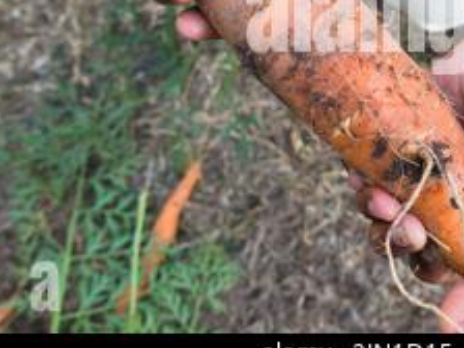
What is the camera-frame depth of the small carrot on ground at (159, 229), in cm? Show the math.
Edges: (195, 160), (124, 312)
Physical span across the view: about 7.6 cm
Span in pixels = sqrt((195 - 124)^2 + (312 - 160)^2) = 168 px
Focal length: about 1450 px
Distance = focal length * physical span / span in pixels = 1450 * 7.6 / 168 = 65.6 cm
